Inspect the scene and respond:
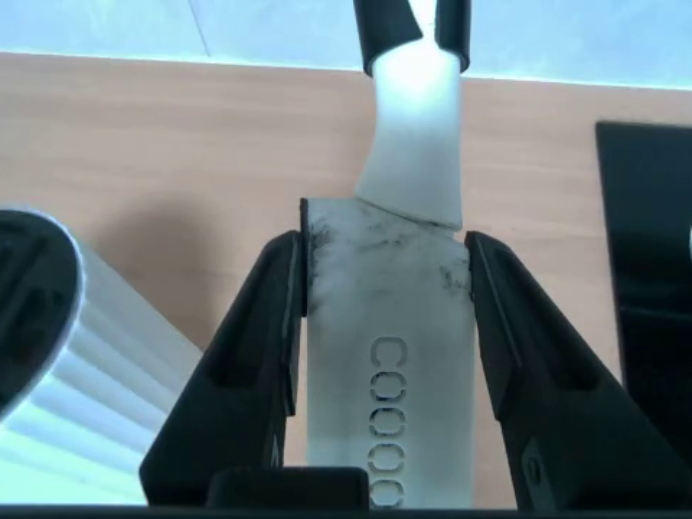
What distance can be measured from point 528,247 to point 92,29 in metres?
0.64

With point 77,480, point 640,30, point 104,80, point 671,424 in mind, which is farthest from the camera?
point 104,80

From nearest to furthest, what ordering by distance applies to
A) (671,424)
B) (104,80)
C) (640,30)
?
(671,424) < (640,30) < (104,80)

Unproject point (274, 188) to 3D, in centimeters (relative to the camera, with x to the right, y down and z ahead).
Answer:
(-8.3, -8.4, 55.1)

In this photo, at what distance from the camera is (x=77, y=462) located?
239mm

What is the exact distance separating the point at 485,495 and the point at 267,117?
493 mm

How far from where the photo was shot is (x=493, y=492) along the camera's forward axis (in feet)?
1.08

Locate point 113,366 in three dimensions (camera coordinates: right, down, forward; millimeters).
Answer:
(-124, 57, 249)

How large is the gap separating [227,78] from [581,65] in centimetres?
45.5

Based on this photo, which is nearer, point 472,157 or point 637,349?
point 637,349

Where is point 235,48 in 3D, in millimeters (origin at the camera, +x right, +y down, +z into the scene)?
(-147, -283, 623)

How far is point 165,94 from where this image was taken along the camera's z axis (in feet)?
2.15

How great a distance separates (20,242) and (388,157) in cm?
22.5

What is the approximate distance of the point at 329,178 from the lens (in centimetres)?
54.9

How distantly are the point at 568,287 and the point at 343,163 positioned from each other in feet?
0.92

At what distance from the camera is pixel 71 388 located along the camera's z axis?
8.81 inches

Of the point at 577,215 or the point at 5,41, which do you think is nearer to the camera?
the point at 577,215

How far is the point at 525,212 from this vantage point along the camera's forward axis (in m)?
0.49

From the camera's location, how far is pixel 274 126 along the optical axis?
60.1cm

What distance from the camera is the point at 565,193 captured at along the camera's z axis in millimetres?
505

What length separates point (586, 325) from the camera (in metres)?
0.42

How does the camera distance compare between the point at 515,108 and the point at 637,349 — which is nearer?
the point at 637,349

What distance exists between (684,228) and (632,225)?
0.05 metres
